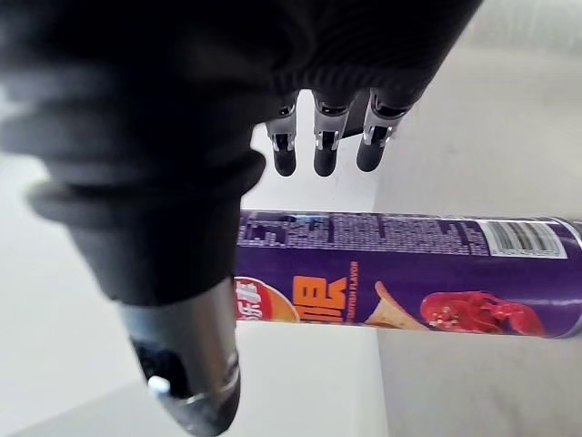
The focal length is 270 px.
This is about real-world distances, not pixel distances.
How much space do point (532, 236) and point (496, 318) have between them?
45mm

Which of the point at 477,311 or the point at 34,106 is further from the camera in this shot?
the point at 477,311

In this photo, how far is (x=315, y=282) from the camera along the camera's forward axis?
13.5cm

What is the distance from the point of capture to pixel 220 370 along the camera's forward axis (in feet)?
0.26

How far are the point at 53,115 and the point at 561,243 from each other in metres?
0.20

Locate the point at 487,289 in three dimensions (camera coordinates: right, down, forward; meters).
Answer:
(0.097, 0.029, 0.129)

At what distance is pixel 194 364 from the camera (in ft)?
0.24

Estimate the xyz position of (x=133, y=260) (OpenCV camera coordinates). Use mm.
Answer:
(-32, 7, 58)

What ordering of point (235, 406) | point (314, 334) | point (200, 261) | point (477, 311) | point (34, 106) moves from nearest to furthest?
point (34, 106) → point (200, 261) → point (235, 406) → point (477, 311) → point (314, 334)

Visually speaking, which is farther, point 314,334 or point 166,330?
point 314,334

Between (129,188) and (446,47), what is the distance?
0.266ft

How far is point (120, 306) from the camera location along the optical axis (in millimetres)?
66

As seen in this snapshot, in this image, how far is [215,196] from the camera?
0.06 m

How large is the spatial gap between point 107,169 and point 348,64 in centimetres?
6.0

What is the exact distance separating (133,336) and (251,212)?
95mm

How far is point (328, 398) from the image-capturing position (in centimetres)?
52.7

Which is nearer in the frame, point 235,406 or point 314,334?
point 235,406

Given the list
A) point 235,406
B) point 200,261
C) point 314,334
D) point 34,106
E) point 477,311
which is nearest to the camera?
point 34,106

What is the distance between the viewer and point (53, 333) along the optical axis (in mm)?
648

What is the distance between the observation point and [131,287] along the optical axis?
0.202 feet

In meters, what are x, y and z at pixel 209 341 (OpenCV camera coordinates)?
(-0.020, 0.030, 0.074)

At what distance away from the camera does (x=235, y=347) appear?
85 mm

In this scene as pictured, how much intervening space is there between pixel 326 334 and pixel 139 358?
0.55m
